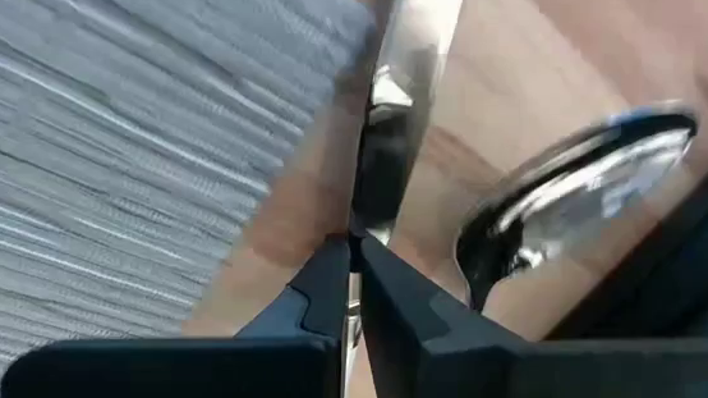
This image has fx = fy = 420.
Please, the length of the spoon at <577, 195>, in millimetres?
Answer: 83 millimetres
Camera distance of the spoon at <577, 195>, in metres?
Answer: 0.120 metres
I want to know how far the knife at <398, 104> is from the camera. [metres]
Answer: 0.098 metres
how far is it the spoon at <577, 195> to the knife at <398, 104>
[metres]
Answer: 0.065 metres
